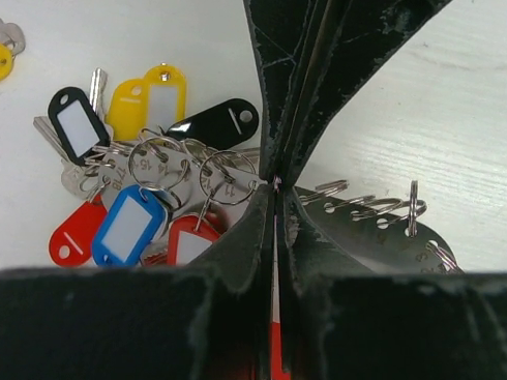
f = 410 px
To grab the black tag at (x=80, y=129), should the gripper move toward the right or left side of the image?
left

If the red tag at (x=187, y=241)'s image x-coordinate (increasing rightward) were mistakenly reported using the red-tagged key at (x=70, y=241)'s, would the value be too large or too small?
too small

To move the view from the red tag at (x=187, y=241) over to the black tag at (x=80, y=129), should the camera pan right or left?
left

